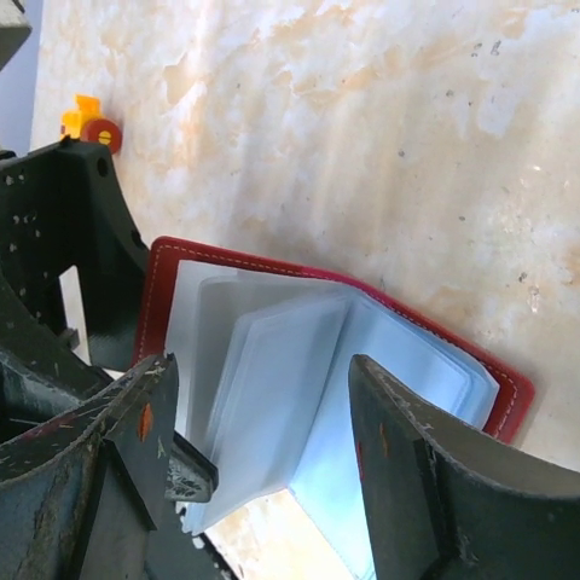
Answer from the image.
How far does the TCP still need to travel forward to reach the level of the small yellow toy car at <86, 126>? Round it.
Answer: About 25 centimetres.
tcp to the red cover at <172, 250> along the approach axis, how far
Round it.
Answer: 6 centimetres or so.
Need the left-right offset of the red cover at <172, 250> wrt the fingertips. Round it.
Answer: About 3 centimetres to the left.
how far sideways is the small yellow toy car at <86, 126> from the tool tip
Round it.
Answer: Around 13 centimetres to the left.
